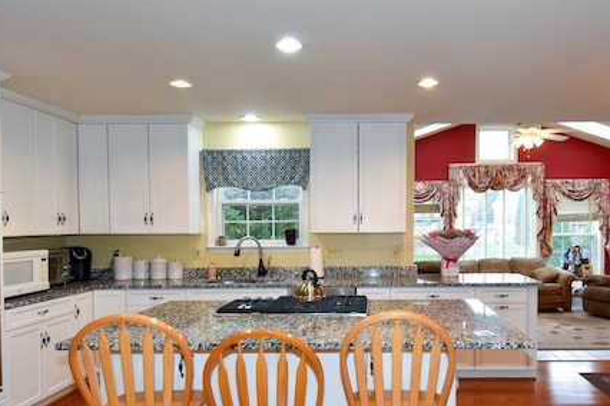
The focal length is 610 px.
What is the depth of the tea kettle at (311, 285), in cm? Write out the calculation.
Edge pixels: (309, 267), (309, 302)
True size ≈ 19.7 cm
Size in pixels = 302 − 267 = 35 px
Depth = focal length × true size ÷ size in pixels = 610 × 19.7 ÷ 35 = 343.3 cm
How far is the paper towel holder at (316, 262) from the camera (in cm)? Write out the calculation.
Edge pixels: (317, 246), (317, 276)
True size ≈ 26.6 cm
Size in pixels = 276 − 246 = 30 px
Depth = focal length × true size ÷ size in pixels = 610 × 26.6 ÷ 30 = 540.9 cm
